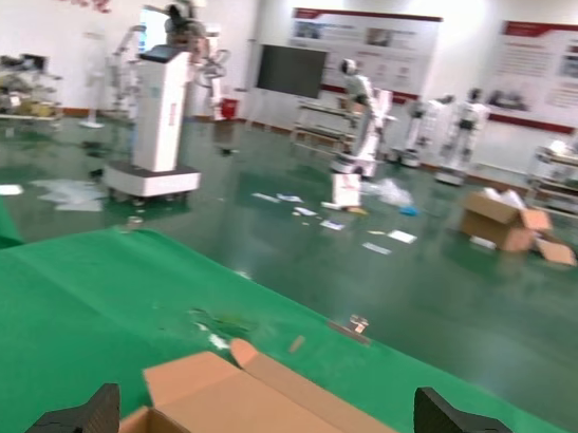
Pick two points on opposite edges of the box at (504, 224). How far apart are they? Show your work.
Actual size ~ 36.8 cm
Edges: (498, 247), (510, 206)
Size in the image = sqrt((510 - 498)**2 + (247 - 206)**2) = 43 px
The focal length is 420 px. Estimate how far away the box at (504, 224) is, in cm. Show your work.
Distance = focal length * actual size / size in the image = 420 * 36.8 / 43 = 359.4 cm
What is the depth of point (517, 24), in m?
5.18
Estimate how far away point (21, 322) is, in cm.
56.0
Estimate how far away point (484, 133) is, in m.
5.48
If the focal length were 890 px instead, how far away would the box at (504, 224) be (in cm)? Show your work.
Distance = focal length * actual size / size in the image = 890 * 36.8 / 43 = 761.7 cm
